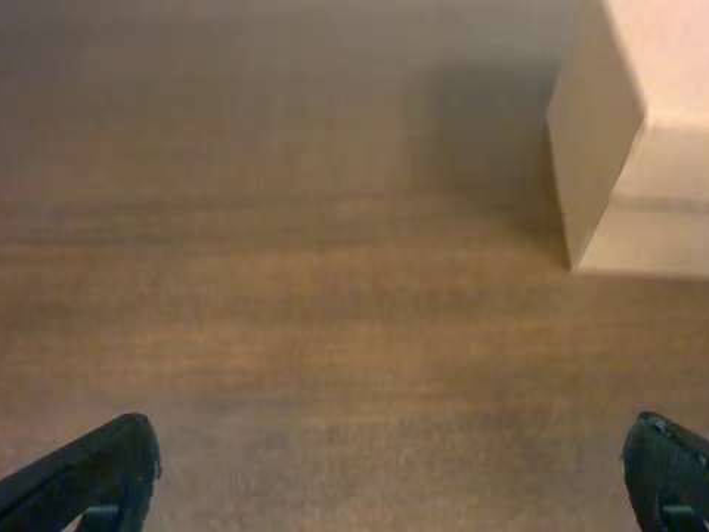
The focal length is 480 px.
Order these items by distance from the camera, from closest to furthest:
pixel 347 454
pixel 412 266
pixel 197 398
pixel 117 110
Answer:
1. pixel 347 454
2. pixel 197 398
3. pixel 412 266
4. pixel 117 110

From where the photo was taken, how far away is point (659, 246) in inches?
8.69

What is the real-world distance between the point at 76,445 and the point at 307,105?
0.308 m

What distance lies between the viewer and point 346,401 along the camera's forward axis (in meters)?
0.220

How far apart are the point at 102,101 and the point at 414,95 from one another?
0.233 m

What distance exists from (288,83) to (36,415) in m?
0.268

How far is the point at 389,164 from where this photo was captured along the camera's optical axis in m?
0.309

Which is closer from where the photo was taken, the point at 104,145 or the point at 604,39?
the point at 604,39

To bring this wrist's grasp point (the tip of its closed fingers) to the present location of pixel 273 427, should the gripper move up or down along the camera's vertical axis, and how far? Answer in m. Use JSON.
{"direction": "down", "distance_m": 0.038}

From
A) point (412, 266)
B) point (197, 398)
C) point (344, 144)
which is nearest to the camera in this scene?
point (197, 398)

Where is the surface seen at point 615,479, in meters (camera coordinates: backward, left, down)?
(-0.189, -0.109, 0.089)

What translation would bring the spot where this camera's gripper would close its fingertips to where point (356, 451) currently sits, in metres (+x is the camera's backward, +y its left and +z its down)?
(-0.112, 0.006, 0.046)

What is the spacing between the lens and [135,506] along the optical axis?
0.091 m

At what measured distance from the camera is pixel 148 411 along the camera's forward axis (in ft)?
0.744

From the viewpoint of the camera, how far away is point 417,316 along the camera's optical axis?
24.3cm

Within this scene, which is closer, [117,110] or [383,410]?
[383,410]

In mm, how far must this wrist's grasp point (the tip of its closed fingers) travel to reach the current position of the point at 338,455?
122

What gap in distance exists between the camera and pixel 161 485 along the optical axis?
20.7 centimetres

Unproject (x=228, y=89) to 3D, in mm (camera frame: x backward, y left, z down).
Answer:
(-371, 94, -133)

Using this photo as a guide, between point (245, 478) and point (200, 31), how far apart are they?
37.5 cm

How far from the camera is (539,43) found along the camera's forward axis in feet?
1.249

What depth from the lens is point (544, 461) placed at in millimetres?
196

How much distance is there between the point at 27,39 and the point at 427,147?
1.207 ft

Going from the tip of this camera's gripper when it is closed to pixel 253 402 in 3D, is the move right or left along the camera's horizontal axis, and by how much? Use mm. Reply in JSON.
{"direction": "left", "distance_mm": 53}

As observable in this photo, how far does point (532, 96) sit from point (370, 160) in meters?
0.134

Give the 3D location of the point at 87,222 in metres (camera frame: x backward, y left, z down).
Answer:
(-0.300, 0.158, -0.026)
